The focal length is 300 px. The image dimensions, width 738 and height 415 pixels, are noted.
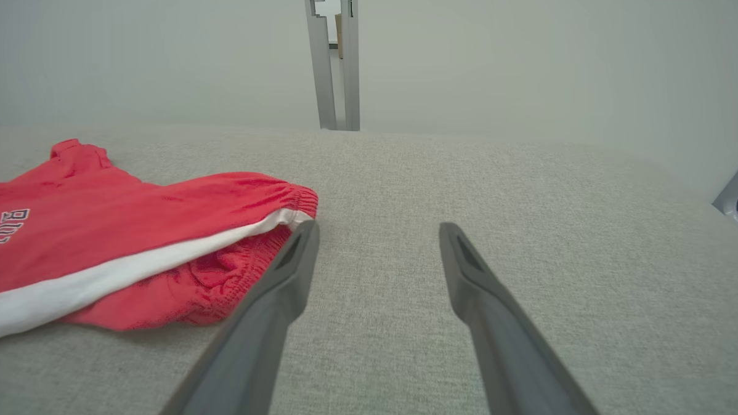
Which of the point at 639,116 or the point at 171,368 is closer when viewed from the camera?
the point at 171,368

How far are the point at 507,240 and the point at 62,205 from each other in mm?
312

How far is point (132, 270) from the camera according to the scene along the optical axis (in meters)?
0.160

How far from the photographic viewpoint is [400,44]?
589 millimetres

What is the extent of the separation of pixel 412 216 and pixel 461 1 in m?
0.494

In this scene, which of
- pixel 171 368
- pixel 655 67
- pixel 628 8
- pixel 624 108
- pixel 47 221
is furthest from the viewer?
pixel 624 108

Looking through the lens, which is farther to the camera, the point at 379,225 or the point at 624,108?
the point at 624,108

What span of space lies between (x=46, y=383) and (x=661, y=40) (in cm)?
90.6

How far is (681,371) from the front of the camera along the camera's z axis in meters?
0.155

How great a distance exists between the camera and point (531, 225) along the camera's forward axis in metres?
0.241

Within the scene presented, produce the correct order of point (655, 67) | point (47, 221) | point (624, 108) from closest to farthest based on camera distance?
point (47, 221), point (655, 67), point (624, 108)

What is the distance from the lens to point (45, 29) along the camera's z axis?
2.056 feet

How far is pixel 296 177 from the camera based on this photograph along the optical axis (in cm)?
29.0

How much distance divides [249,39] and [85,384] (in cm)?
64.2

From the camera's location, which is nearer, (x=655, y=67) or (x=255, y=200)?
(x=255, y=200)

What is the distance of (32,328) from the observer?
0.170 m

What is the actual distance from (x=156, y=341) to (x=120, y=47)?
2.520ft

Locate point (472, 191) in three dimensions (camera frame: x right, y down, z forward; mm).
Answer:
(94, -14, 277)

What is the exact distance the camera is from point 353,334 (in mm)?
170

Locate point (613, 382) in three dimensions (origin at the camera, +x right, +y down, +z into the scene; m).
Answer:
(0.125, 0.089, 0.151)

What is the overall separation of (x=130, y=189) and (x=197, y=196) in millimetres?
58

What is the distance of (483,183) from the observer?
288 millimetres

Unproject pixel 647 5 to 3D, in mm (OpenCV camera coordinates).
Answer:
(492, -357, 508)
